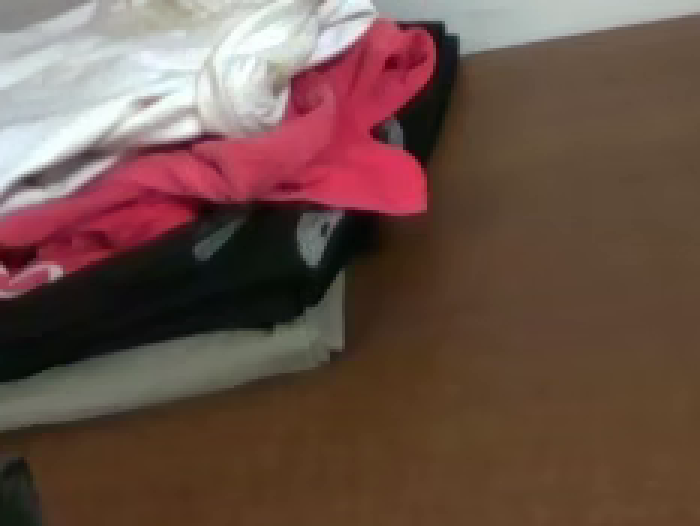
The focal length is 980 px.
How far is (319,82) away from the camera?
16.68 inches

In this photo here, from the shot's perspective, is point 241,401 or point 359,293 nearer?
point 241,401

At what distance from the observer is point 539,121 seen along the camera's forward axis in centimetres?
51.9

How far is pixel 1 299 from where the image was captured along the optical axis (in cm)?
40.3

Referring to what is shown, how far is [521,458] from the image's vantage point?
33.3 cm

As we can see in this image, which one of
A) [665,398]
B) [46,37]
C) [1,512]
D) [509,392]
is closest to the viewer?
[1,512]

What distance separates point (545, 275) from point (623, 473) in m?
0.114

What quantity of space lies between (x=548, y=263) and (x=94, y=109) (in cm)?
19.3

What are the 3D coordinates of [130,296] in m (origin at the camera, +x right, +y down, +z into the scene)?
(-0.080, 0.011, 0.393)

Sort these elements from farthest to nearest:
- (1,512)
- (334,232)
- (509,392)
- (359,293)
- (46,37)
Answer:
(46,37), (359,293), (334,232), (509,392), (1,512)

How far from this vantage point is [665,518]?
0.967 ft

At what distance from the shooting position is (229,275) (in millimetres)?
382

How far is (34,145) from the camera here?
1.286ft

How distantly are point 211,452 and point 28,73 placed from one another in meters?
0.197

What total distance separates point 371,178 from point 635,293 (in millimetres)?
118

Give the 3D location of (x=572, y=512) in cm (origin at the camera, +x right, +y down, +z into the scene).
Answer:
(7.0, 7.8, 30.8)

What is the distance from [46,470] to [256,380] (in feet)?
0.268

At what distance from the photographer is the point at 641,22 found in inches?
23.28

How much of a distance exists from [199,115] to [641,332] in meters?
0.191

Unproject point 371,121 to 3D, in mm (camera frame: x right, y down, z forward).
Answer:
(10, -64, 440)

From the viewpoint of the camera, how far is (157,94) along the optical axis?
395mm

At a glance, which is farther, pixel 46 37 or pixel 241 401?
pixel 46 37

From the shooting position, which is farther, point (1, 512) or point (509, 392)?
point (509, 392)
